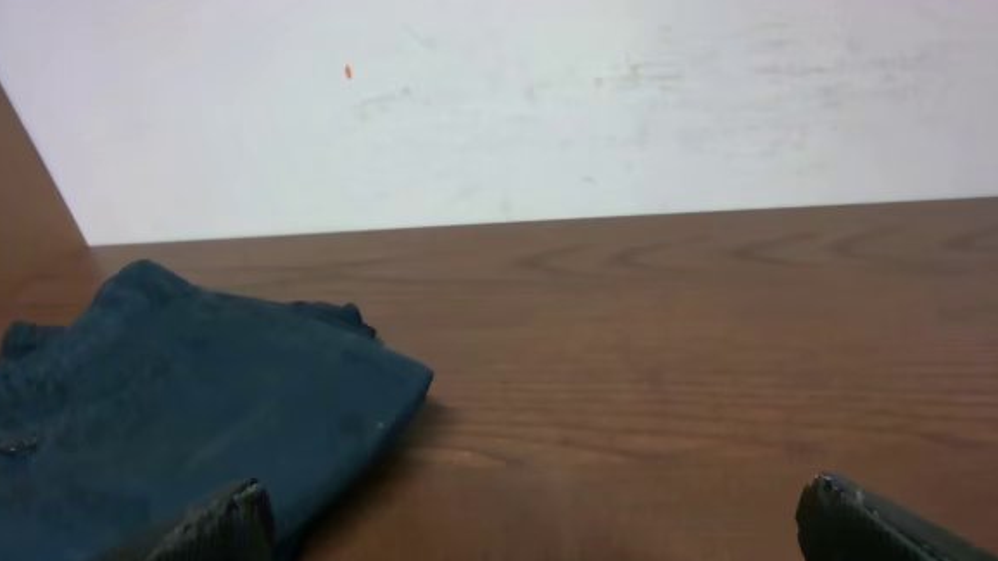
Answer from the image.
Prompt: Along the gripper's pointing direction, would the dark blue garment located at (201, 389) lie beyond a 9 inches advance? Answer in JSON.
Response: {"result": false}

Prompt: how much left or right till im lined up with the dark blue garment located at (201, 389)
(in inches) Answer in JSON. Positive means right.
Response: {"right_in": -6.9}

